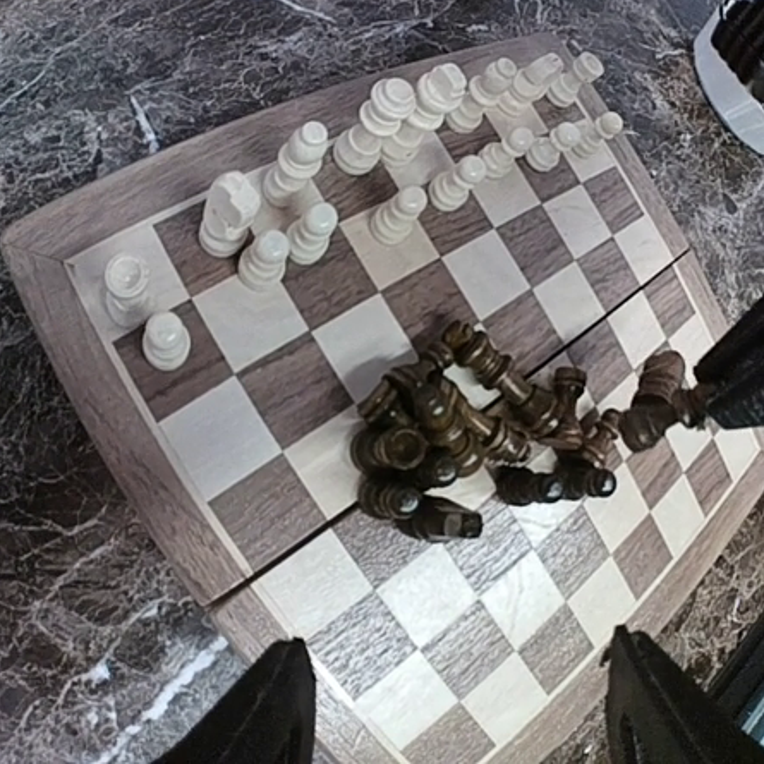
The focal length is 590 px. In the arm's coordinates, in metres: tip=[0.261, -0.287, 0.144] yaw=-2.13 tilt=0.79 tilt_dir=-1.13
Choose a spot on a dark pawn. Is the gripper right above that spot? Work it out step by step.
Dark pawn: at (521, 488)
Where the gripper would land: (308, 579)
Offset right in the picture ≈ 0.077 m
Offset up in the picture ≈ 0.030 m
Picture right, in the arm's axes = (cos(yaw), sin(yaw)) = (cos(-2.13), sin(-2.13)) = (-0.531, -0.848)
Picture up, in the arm's axes = (-sin(yaw), cos(yaw)) = (0.848, -0.531)
Move = offset right × picture right + offset up × picture up = 0.077 × (-0.531, -0.848) + 0.030 × (0.848, -0.531) = (-0.015, -0.081) m
Goal = tip + move = (0.261, -0.287) + (-0.015, -0.081) = (0.246, -0.368) m
Distance to move = √((-0.015)² + (-0.081)²) = 0.082 m
Lined up (within 0.02 m)? 0.082 ≥ 0.02, so no
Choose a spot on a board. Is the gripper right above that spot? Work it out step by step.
Board: at (567, 261)
Where the gripper would land: (308, 579)
Offset right in the picture ≈ 0.113 m
Offset up in the picture ≈ 0.129 m
Picture right, in the arm's axes = (cos(yaw), sin(yaw)) = (cos(-2.13), sin(-2.13)) = (-0.531, -0.848)
Picture up, in the arm's axes = (-sin(yaw), cos(yaw)) = (0.848, -0.531)
Move = offset right × picture right + offset up × picture up = 0.113 × (-0.531, -0.848) + 0.129 × (0.848, -0.531) = (0.049, -0.164) m
Goal = tip + move = (0.261, -0.287) + (0.049, -0.164) = (0.310, -0.451) m
Distance to move = √(0.049² + (-0.164)²) = 0.171 m
Lined up (within 0.02 m)? 0.171 ≥ 0.02, so no
